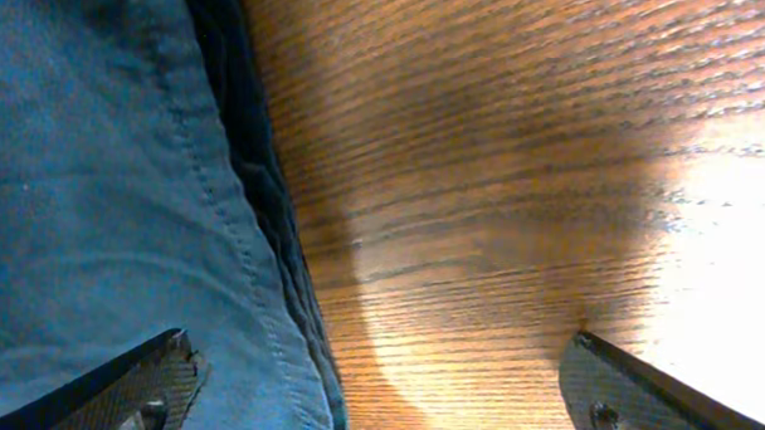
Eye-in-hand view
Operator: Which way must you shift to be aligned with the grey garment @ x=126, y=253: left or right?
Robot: Left.
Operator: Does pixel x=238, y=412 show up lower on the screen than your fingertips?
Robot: Yes.
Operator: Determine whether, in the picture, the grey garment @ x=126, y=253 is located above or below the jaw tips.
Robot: Above.
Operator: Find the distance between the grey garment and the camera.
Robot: Roughly 14.5 centimetres.
